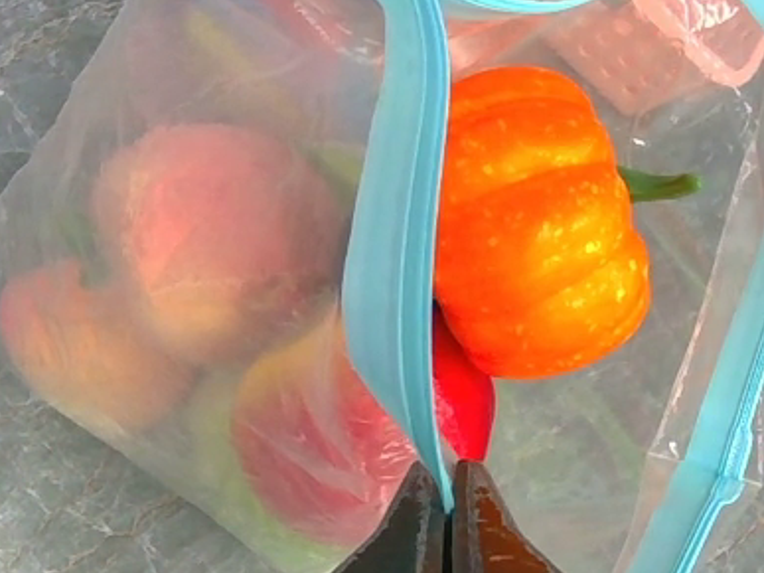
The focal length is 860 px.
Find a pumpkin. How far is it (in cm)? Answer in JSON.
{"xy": [543, 279], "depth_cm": 20.1}
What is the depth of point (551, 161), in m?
0.20
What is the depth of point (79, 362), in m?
0.32
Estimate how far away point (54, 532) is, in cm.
32.7
